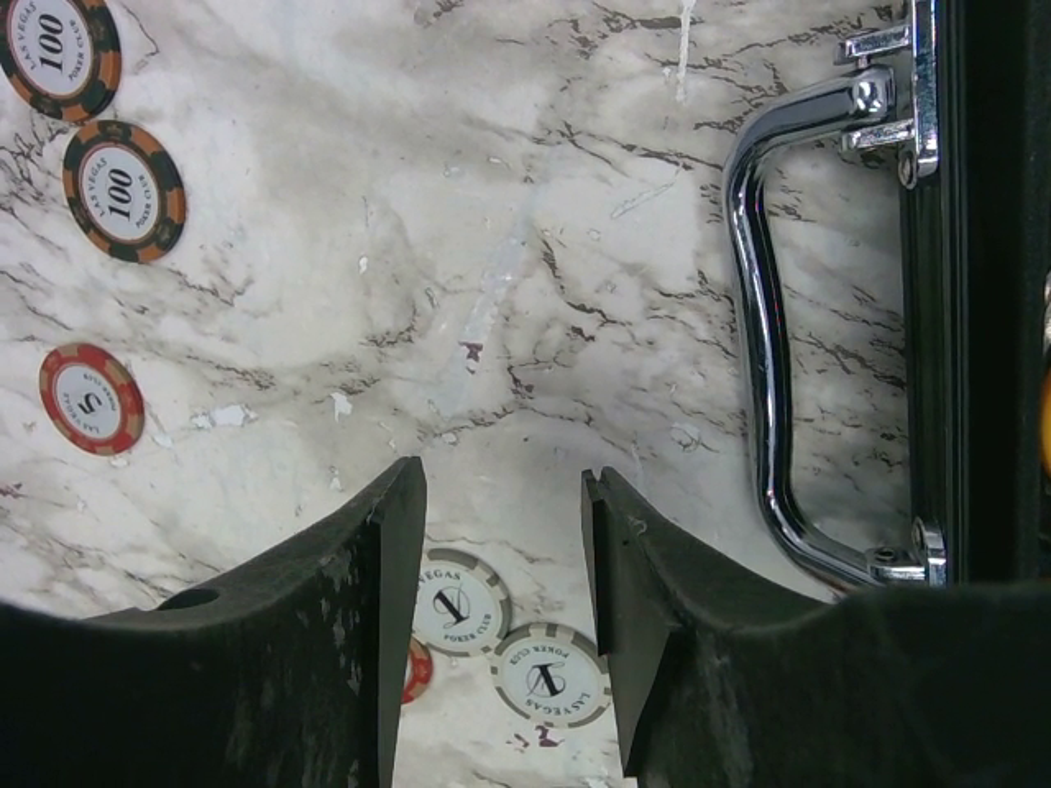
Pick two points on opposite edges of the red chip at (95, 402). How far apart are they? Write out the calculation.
True size ≈ 4.1 cm
Endpoints: (48, 355), (135, 442)
Size in the image = √((135 - 48)² + (442 - 355)²) = 123 px
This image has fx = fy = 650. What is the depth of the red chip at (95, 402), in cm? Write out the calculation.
Distance = focal length · true size / size in the image = 650 · 4.1 / 123 = 21.7 cm
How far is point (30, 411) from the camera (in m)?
0.23
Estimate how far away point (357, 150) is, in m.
0.17
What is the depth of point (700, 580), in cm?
8.2
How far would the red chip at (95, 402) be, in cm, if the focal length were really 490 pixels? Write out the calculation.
Distance = focal length · true size / size in the image = 490 · 4.1 / 123 = 16.3 cm
